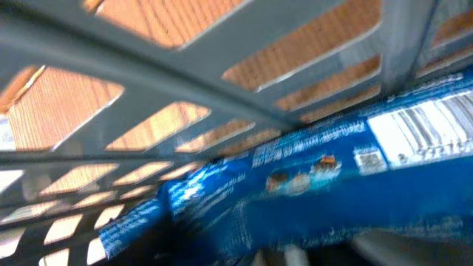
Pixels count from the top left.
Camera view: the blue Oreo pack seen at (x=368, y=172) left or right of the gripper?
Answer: Right.
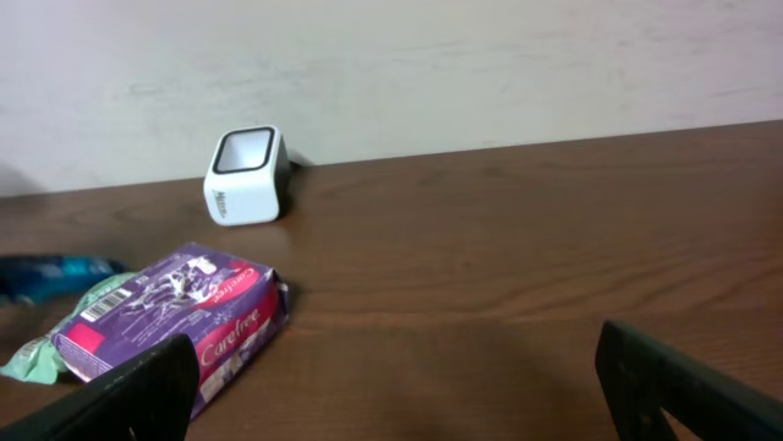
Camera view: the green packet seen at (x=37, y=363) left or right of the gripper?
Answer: Left.
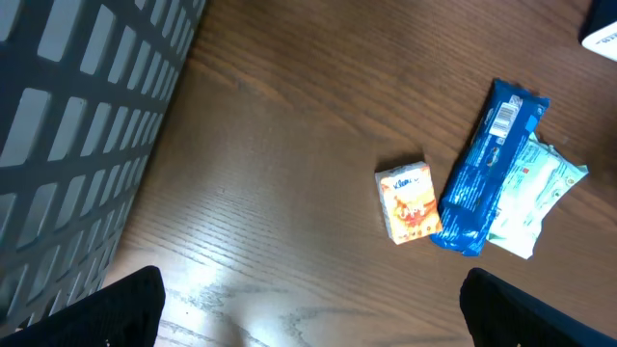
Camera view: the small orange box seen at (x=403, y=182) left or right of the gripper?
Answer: Right.
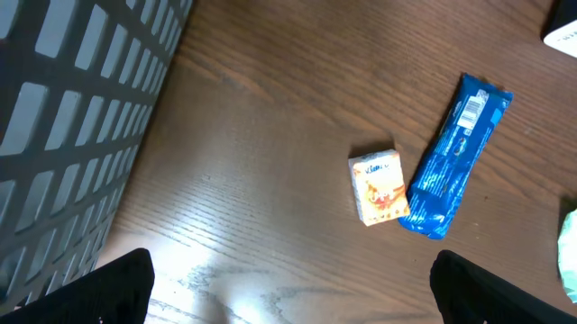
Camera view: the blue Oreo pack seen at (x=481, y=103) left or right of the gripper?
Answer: Right.
